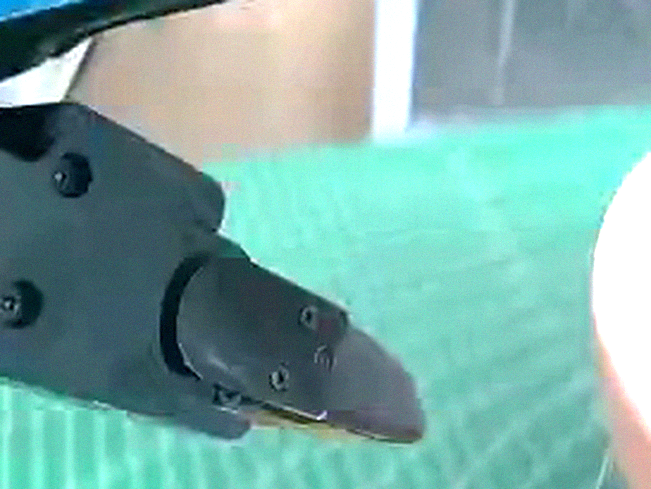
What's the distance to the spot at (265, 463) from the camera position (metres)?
approximately 0.311 m
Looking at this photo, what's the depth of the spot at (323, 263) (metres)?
approximately 0.386 m
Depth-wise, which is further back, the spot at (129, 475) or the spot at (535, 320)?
the spot at (535, 320)
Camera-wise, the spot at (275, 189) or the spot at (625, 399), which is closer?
the spot at (625, 399)
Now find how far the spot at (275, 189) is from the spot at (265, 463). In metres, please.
approximately 0.147 m
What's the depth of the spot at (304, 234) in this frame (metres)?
approximately 0.399 m
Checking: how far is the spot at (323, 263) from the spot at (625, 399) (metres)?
approximately 0.191 m
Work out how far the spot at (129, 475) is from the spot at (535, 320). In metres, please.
approximately 0.158 m
